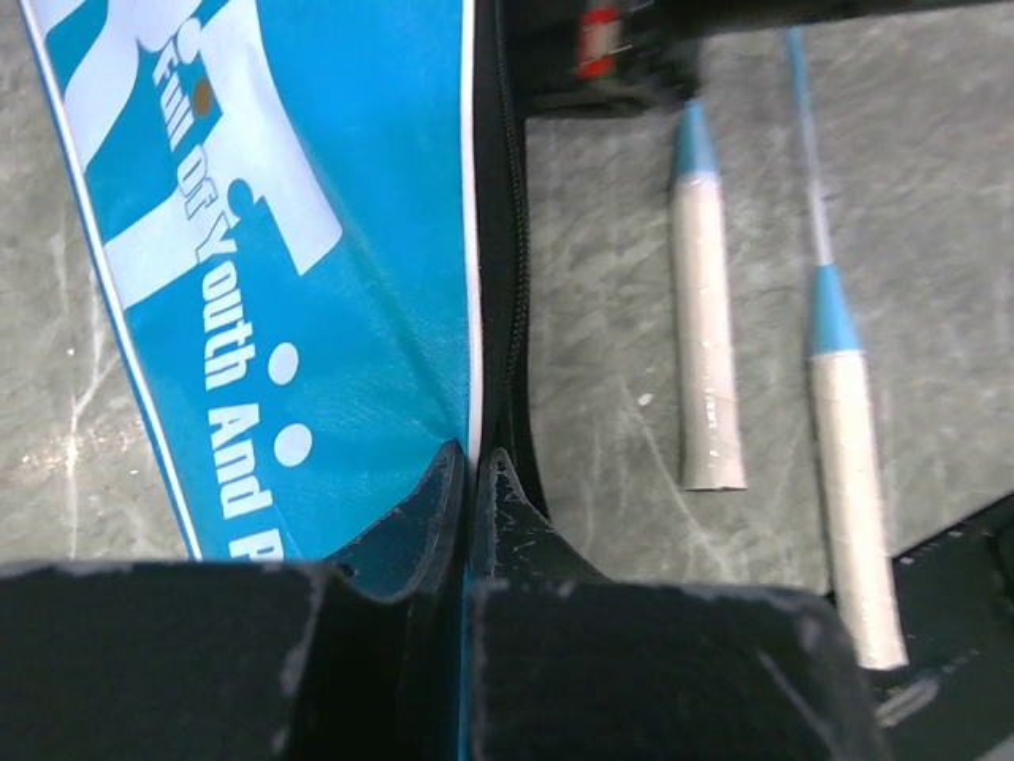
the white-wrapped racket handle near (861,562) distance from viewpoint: 31.3 cm
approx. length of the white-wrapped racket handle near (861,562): 15.8 cm
